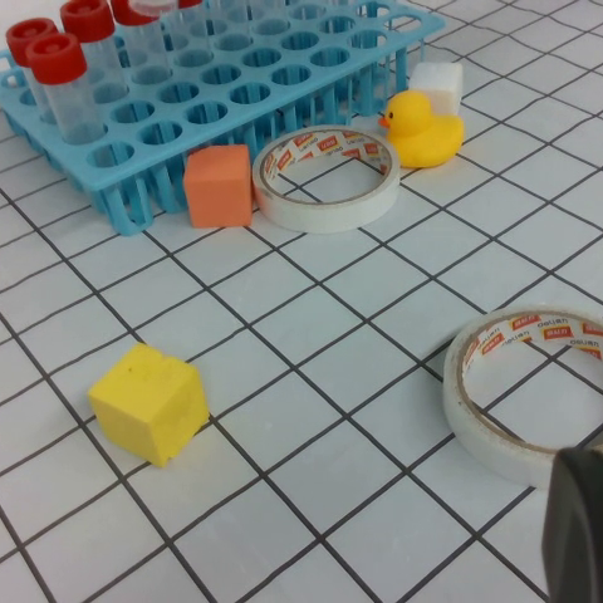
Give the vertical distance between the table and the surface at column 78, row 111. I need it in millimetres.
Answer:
It's 67 mm up.
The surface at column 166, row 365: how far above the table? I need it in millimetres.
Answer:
Its height is 35 mm.
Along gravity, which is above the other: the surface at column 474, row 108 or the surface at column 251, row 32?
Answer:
The surface at column 251, row 32 is higher.
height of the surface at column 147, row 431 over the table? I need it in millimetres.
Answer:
Its height is 28 mm.
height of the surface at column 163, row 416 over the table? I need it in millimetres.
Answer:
Its height is 30 mm.
